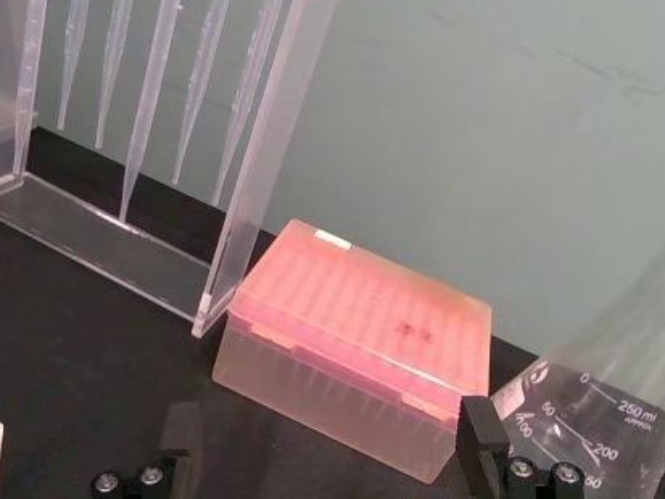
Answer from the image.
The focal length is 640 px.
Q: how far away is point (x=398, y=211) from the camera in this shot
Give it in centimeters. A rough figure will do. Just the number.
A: 73
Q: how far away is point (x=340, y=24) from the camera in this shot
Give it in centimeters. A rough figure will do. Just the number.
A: 64
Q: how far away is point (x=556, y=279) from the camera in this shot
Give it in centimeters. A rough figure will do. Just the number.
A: 71
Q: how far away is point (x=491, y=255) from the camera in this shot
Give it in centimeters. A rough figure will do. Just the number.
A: 72
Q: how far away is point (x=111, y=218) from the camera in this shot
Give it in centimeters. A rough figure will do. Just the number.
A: 36
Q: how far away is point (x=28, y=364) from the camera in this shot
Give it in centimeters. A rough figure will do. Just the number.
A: 26
